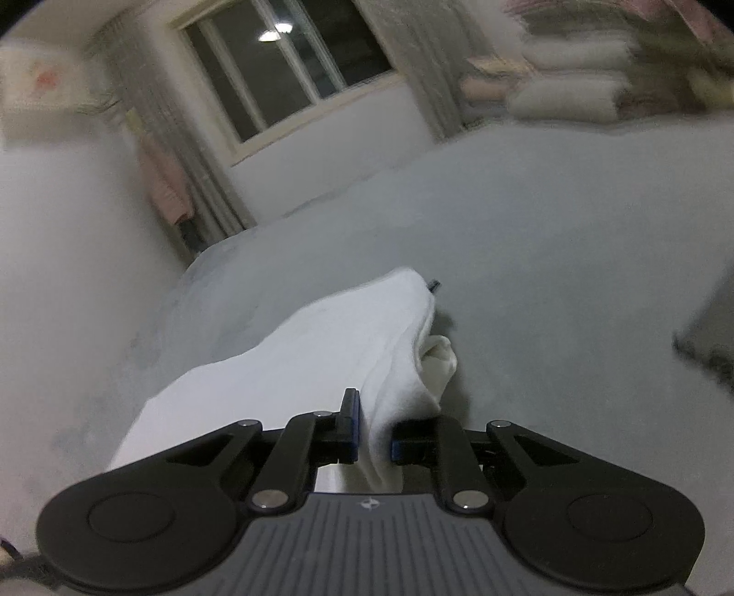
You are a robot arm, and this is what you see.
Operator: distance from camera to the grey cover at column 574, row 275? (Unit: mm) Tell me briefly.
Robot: 238mm or so.
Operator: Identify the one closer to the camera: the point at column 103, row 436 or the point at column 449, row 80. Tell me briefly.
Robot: Pretty sure it's the point at column 103, row 436.
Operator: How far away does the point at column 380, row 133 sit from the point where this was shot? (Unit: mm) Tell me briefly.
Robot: 2179mm or so.
